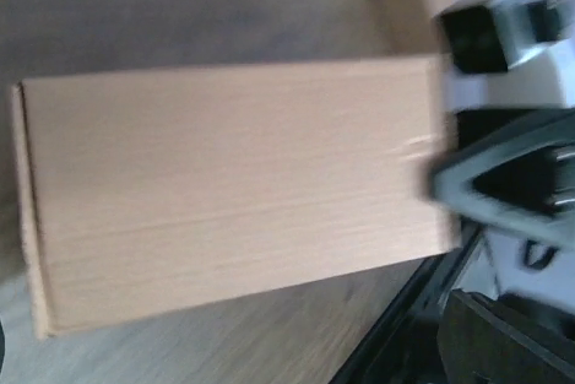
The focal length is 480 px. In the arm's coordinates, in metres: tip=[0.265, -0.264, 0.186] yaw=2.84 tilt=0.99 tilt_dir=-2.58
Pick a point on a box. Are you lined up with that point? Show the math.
Box: pixel (182, 188)
Where the gripper would land if it went straight down: (28, 303)
Gap right in the image ≈ 0.043 m
Gap up in the image ≈ 0.041 m
Image right, in the arm's axes = (cos(yaw), sin(yaw)) = (cos(2.84), sin(2.84)) = (-0.955, 0.297)
Image up, in the arm's axes = (-sin(yaw), cos(yaw)) = (-0.297, -0.955)
Move = gap right × image right + gap up × image up = 0.043 × (-0.955, 0.297) + 0.041 × (-0.297, -0.955) = (-0.053, -0.026) m
Target = tip + move = (0.265, -0.264) + (-0.053, -0.026) = (0.212, -0.290) m
Distance to move = √((-0.053)² + (-0.026)²) = 0.059 m
Lined up (within 0.02 m)? 0.059 ≥ 0.02, so no
